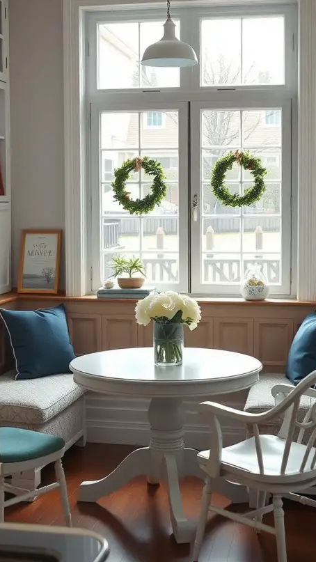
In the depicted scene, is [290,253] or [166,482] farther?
[290,253]

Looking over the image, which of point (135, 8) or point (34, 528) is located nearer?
point (34, 528)

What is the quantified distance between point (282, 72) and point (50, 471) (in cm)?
290

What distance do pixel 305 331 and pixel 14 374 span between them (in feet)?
5.92

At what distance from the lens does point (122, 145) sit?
5206 mm

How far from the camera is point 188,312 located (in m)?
3.63

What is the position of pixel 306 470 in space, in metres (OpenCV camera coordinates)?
(0.60, 0.76, 3.07)

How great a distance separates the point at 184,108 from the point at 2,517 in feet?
9.56

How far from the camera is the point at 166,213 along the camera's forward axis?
17.0ft

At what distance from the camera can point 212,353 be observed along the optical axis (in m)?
4.07

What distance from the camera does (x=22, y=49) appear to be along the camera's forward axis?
516 centimetres

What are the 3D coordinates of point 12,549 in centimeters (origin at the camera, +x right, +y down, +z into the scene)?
(-24, 44, 125)

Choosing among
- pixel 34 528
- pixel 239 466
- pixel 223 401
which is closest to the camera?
pixel 34 528

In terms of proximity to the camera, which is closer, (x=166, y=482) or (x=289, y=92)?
(x=166, y=482)

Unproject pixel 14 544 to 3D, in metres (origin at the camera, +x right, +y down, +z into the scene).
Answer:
(-0.23, 0.43, 1.26)

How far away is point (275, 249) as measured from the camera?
5069mm

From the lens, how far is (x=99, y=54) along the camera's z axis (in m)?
5.19

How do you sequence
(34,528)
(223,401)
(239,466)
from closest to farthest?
1. (34,528)
2. (239,466)
3. (223,401)

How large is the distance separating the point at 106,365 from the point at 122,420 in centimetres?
135

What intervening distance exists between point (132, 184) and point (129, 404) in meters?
1.47

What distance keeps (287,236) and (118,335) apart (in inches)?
50.7

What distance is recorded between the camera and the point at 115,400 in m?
5.04

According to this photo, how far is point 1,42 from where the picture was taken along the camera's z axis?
199 inches
